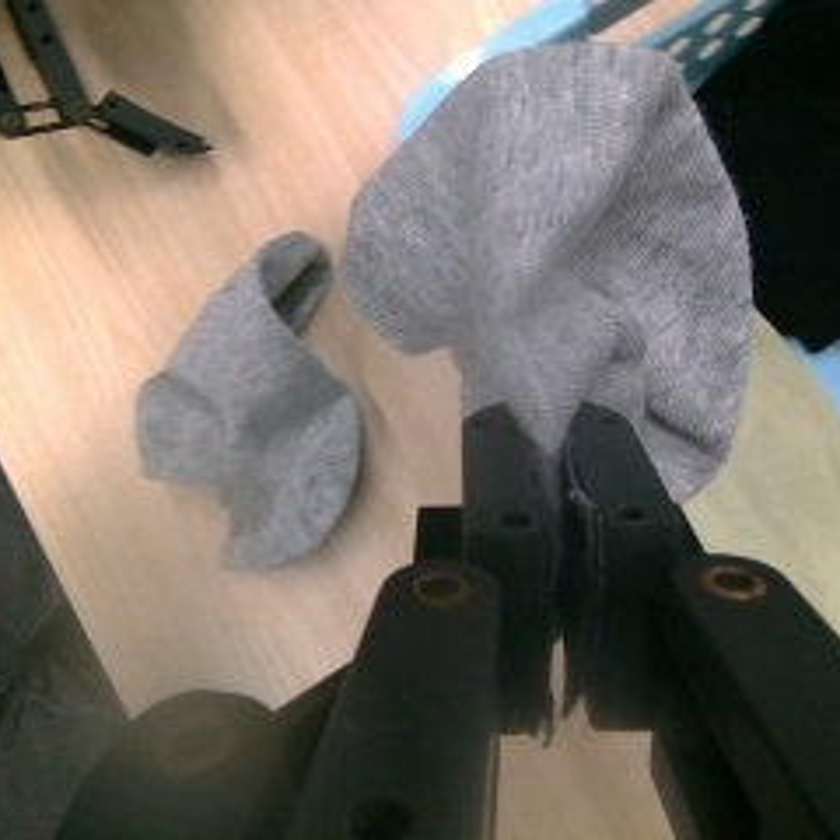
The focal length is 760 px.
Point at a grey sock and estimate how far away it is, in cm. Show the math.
Position in the image: (246, 411)
Edges: (220, 292), (276, 563)
Size in pixels = √((276 − 220)² + (563 − 292)²) = 277 px
Real size ≈ 10.1 cm
Depth = focal length × real size / size in pixels = 760 × 10.1 / 277 = 27.7 cm
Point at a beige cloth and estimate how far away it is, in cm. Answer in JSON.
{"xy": [813, 505], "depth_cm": 26.8}
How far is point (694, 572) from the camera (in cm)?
7.2
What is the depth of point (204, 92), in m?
0.311
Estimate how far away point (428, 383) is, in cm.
29.5
